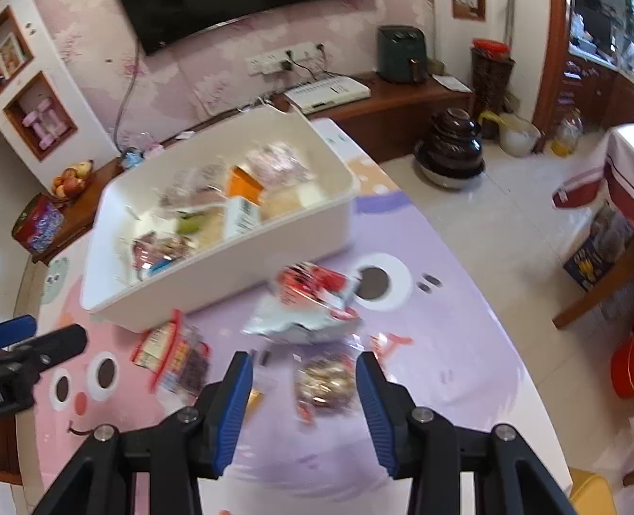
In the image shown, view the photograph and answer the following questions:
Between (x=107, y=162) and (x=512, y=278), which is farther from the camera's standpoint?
(x=107, y=162)

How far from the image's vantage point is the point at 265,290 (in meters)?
0.30

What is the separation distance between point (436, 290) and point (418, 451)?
0.23 metres

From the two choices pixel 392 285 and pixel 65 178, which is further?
pixel 65 178

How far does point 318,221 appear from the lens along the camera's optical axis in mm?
254

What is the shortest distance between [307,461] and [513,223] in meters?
1.28

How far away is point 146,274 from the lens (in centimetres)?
32.1

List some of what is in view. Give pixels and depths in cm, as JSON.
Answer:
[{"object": "nut packet", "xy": [326, 380], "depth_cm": 21.1}]

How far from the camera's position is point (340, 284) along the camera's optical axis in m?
0.26

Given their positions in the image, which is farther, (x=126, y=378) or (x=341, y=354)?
(x=126, y=378)

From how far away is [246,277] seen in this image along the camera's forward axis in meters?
0.28

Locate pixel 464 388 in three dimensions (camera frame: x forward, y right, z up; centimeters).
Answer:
(21.0, 13.0, -11.0)

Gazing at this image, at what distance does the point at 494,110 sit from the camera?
4.091 ft

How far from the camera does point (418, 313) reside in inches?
10.17

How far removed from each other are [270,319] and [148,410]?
186 mm

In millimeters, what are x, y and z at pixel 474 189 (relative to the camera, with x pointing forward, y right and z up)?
(1207, 745, 331)

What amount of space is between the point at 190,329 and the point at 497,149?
5.782 ft

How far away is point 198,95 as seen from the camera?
1.12 meters
